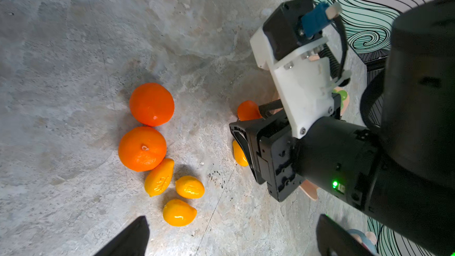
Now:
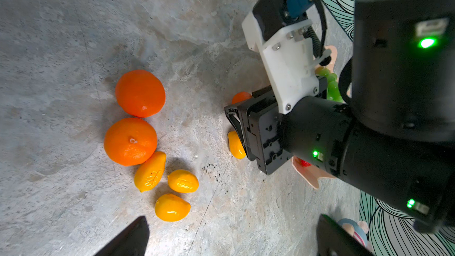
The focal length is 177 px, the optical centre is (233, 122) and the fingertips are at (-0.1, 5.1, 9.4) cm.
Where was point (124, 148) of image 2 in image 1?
[137, 155]
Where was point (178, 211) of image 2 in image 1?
[185, 216]
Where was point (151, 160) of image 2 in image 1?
[160, 166]
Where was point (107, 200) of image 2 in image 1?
[119, 204]
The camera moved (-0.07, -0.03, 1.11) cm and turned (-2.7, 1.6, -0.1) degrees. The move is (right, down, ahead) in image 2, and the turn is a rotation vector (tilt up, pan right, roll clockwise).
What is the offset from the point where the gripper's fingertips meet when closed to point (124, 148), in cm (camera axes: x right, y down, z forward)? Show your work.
Same point in image 1: (137, 155)
Lens distortion: small
With the camera's turn undone = (137, 155) rotated by (2.7, -1.6, 0.1) degrees = (131, 147)
Parallax in x = 131 − 124 = 7 px, too small to triangulate
Depth by eye ≈ 15.2 cm
Right of the camera = (x − centre x) × depth / focal length = (124 − 233) × 15.2 / 177 = -9.4 cm
Down from the camera = (y − centre y) × depth / focal length = (148 − 122) × 15.2 / 177 = 2.2 cm
Offset = (right, down, depth) − fingertips = (-9.4, 2.2, 15.2) − (-0.1, 5.1, 9.4) = (-9.3, -2.9, 5.8) cm
If I closed now, would that point be between the fingertips? no
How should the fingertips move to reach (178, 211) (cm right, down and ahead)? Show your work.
Same point in image 1: (185, 216)
Lens distortion: small
With the camera's turn undone = (185, 216) rotated by (2.7, -1.6, 0.1) degrees = (181, 206)
Parallax in y = 206 − 211 = -5 px, too small to triangulate
Depth by eye ≈ 19.0 cm
Right of the camera ≈ -5.9 cm
Down from the camera ≈ 8.9 cm
Offset = (right, down, depth) − fingertips = (-5.9, 8.9, 19.0) − (-0.1, 5.1, 9.4) = (-5.8, 3.8, 9.6) cm
If I closed now, would that point be between the fingertips? no
